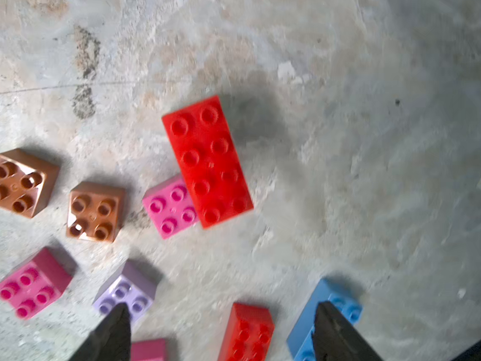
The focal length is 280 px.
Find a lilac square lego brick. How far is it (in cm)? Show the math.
Location: (129, 289)
Edges: (107, 280), (143, 314)
Span in the image = √((143 - 107)² + (314 - 280)²) = 50 px
True span ≈ 3.5 cm
Depth = focal length · true span / span in the image = 280 · 3.5 / 50 = 19.6 cm
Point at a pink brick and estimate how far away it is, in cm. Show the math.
Location: (33, 286)
Edges: (18, 266), (49, 304)
Span in the image = √((49 - 18)² + (304 - 266)²) = 49 px
True span ≈ 3.2 cm
Depth = focal length · true span / span in the image = 280 · 3.2 / 49 = 18.3 cm
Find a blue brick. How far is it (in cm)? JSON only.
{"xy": [329, 291], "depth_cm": 22.5}
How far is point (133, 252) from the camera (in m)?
0.22
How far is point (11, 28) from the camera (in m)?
0.18
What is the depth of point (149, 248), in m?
0.22
